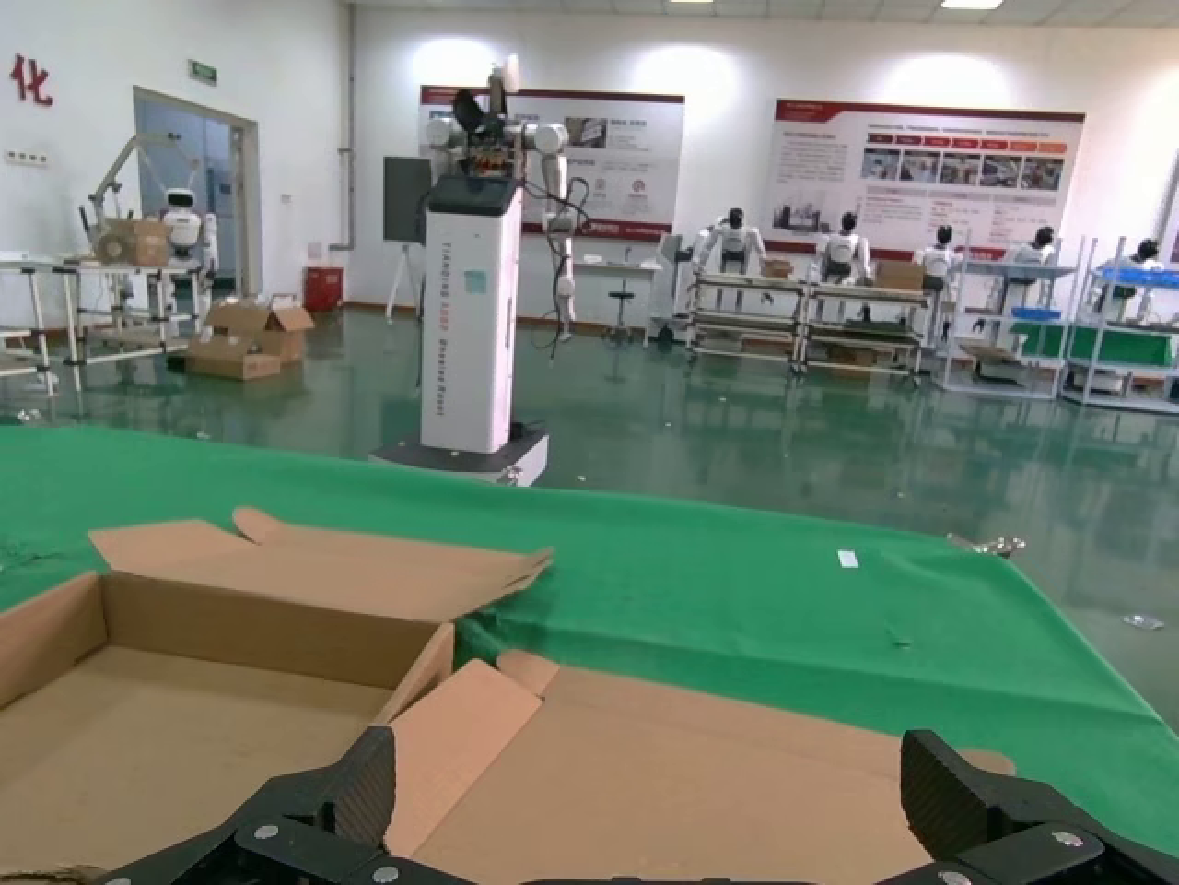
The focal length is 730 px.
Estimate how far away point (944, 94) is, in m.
5.851
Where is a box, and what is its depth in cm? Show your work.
Position in the image: (894, 275)
Opposite edges: (875, 273), (923, 278)
Span in the image = sqrt((923 - 875)**2 + (278 - 273)**2) = 48 px
Physical span ~ 35.2 cm
Distance from the camera = focal length * physical span / span in the image = 730 * 35.2 / 48 = 535.3 cm
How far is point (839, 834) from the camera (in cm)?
35.9
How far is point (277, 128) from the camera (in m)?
6.187
